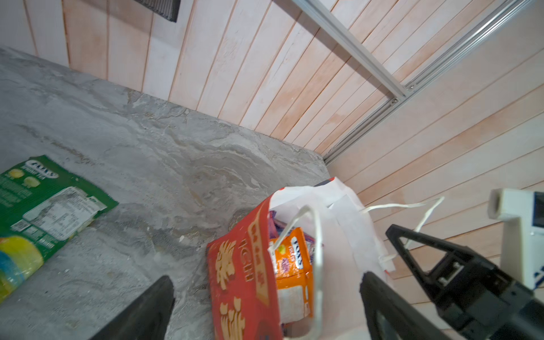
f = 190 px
In image terms, is the orange packet at x=291, y=263 left of the end effector?
Nope
In image terms, is the green packet at x=51, y=202 left of the end effector?
Yep
Would a 60 mm advance of the TCP along its approach vector fall short of the orange packet at x=291, y=263?
Yep
